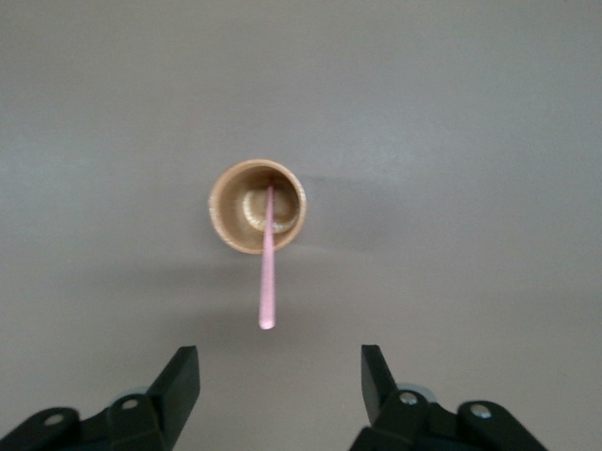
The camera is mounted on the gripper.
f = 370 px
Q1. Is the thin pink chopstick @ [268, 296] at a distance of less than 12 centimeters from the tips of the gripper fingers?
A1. yes

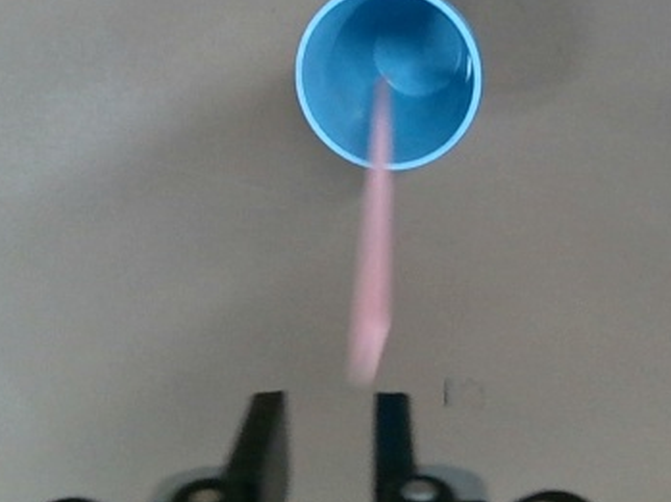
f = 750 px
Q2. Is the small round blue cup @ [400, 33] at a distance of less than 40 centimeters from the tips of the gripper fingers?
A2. yes

